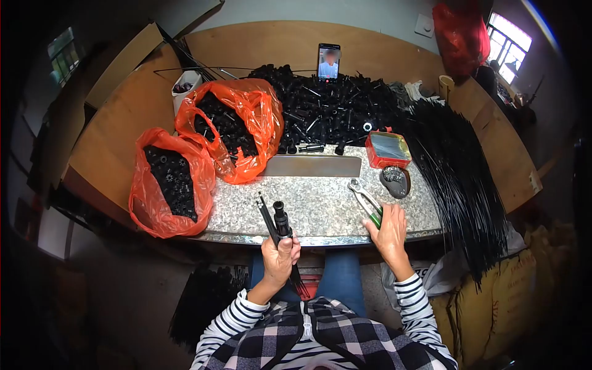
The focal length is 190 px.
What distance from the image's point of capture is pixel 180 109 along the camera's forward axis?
0.38 m

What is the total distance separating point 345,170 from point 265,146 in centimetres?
20.7

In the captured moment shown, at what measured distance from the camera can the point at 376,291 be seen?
98.8 cm

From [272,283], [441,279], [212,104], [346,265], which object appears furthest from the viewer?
[441,279]

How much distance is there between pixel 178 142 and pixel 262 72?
0.37 metres

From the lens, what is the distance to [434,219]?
16.70 inches

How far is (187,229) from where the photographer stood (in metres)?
0.35

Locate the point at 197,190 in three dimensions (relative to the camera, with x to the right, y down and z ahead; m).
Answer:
(-0.221, 0.008, 0.376)

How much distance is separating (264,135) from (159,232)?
1.087ft

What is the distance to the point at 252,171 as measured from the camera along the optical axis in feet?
1.37

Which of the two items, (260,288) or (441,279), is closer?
(260,288)

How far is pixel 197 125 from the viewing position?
436mm

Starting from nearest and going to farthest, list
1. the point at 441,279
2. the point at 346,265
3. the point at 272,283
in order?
the point at 272,283, the point at 346,265, the point at 441,279

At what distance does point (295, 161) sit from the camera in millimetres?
459

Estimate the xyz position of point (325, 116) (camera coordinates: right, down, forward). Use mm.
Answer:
(82, -209, 535)

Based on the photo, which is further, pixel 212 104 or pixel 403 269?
pixel 212 104

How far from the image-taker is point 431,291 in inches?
23.24

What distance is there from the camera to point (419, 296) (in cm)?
28.5

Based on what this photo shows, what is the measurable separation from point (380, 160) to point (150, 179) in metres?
0.59

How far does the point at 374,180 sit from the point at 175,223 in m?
0.50

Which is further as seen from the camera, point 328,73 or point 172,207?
point 328,73

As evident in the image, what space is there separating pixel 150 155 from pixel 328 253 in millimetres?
635

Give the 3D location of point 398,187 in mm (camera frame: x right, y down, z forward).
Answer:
(272, 3, 463)
